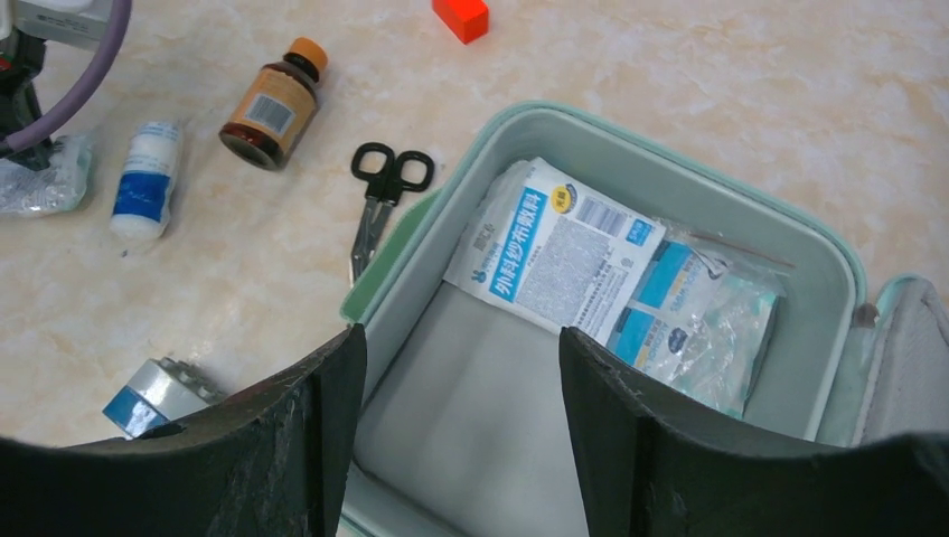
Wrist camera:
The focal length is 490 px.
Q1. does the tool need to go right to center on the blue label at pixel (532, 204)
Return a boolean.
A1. True

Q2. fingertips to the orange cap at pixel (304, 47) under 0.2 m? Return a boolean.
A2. False

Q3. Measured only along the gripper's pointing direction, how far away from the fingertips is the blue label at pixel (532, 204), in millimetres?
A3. Approximately 150 mm.

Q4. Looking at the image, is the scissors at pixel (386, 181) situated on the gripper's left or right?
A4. Left!

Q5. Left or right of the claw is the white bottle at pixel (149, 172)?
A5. Left for the white bottle at pixel (149, 172).

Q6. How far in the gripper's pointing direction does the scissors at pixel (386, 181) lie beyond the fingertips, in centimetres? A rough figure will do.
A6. 20 cm or so.

